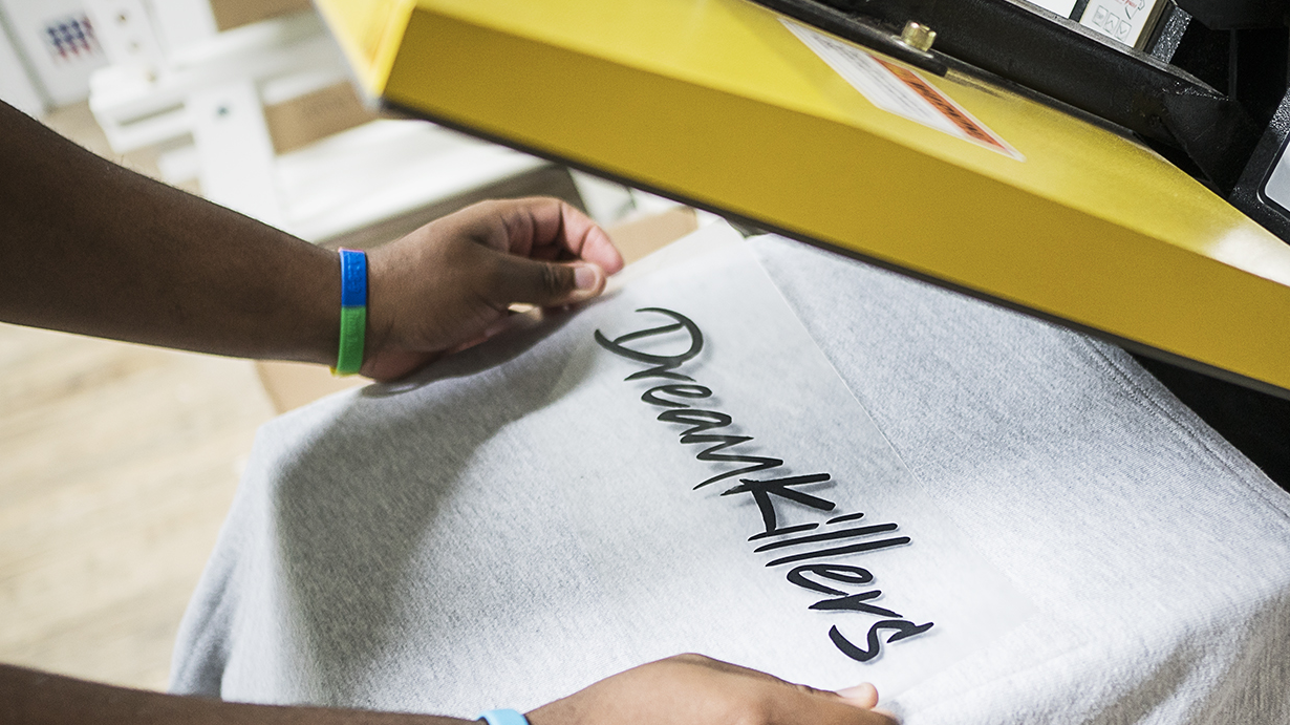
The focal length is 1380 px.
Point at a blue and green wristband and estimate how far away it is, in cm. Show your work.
Location: (351, 313)
Opposite edges: (348, 374), (353, 251)
Size in the image = √((353 − 348)² + (374 − 251)²) = 123 px
Real size ≈ 5.8 cm
Depth = focal length × real size / size in the image = 1380 × 5.8 / 123 = 65.1 cm
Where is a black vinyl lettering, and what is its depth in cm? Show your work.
Location: (769, 489)
Opposite edges: (633, 332), (898, 640)
Size in the image = √((898 − 633)² + (640 − 332)²) = 406 px
Real size ≈ 17.2 cm
Depth = focal length × real size / size in the image = 1380 × 17.2 / 406 = 58.5 cm
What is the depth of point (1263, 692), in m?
0.564
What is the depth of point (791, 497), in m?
0.579
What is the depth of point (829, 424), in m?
0.611
